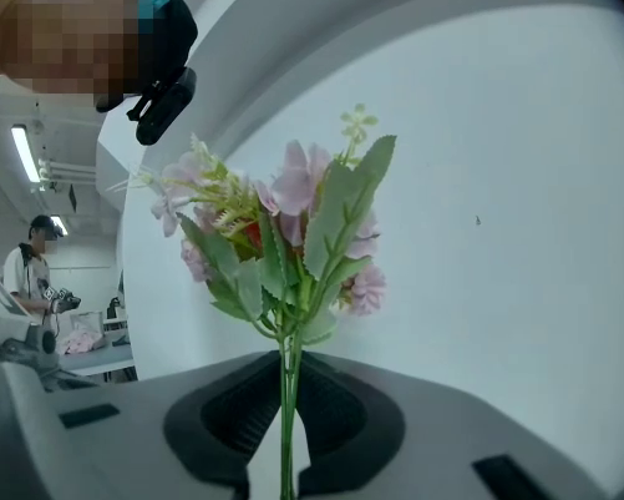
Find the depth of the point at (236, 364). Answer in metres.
0.081 m
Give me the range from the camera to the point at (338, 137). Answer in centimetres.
27.1 cm
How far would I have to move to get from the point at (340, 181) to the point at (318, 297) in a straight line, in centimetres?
6.4 cm
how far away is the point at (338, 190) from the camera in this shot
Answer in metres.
0.098 m
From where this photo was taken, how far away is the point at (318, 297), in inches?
4.1 in
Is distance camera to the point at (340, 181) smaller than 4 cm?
no
